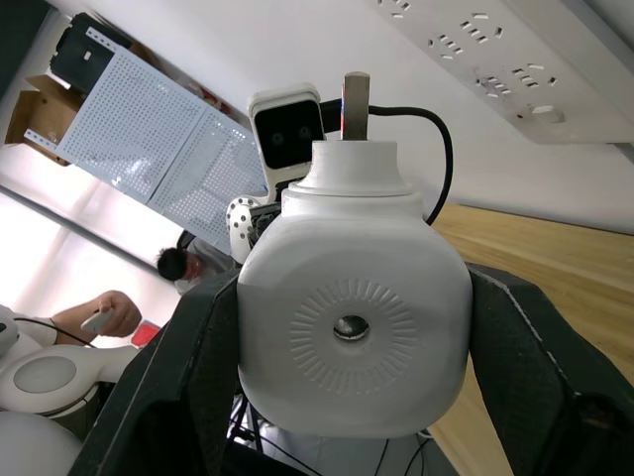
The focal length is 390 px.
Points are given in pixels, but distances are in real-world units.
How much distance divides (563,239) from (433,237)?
0.39m

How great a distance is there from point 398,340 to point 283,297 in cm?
2.8

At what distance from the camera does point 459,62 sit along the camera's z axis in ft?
0.80

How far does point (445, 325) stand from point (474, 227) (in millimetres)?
497

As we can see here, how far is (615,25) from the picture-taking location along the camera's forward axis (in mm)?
186

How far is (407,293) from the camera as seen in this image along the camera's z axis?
3.41 inches

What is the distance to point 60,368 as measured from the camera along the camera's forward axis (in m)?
0.36

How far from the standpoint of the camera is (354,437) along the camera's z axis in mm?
95

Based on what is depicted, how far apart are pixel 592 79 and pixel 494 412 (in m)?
0.21

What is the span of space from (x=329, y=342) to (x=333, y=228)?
0.03 meters

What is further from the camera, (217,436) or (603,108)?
(603,108)

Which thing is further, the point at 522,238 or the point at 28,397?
the point at 522,238

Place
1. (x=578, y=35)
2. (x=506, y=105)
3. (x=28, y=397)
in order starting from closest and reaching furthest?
(x=578, y=35) → (x=506, y=105) → (x=28, y=397)

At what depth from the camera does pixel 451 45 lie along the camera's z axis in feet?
0.76

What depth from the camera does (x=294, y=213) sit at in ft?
0.32

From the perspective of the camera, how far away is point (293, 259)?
3.43 inches

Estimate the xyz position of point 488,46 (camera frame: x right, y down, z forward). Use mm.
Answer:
(96, -109, 214)

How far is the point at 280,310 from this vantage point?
0.292 feet

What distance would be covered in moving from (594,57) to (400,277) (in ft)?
0.66

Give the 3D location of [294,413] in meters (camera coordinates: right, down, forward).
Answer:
(-0.006, 0.042, 0.095)

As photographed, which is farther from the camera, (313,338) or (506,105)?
(506,105)

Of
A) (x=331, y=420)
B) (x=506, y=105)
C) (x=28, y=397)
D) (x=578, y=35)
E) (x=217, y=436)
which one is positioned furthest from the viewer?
(x=28, y=397)

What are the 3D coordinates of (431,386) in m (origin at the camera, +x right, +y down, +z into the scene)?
(0.027, 0.034, 0.091)
